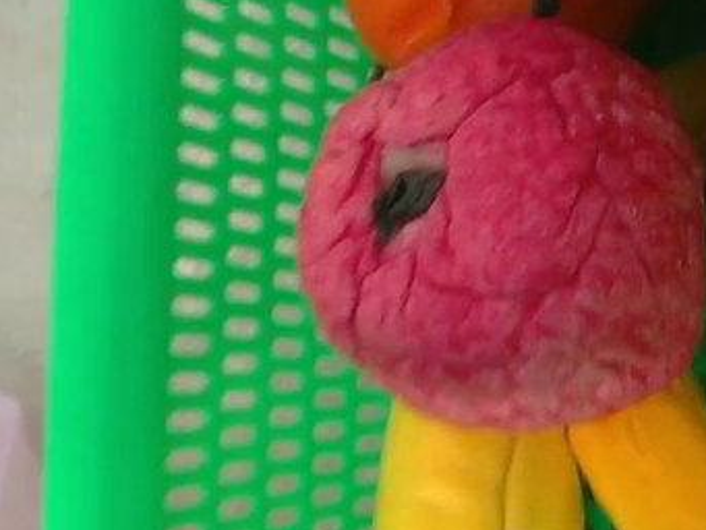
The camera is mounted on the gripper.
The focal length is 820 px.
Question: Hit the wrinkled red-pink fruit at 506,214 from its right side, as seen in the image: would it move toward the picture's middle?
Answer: yes

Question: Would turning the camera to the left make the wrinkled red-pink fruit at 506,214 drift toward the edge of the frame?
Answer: yes

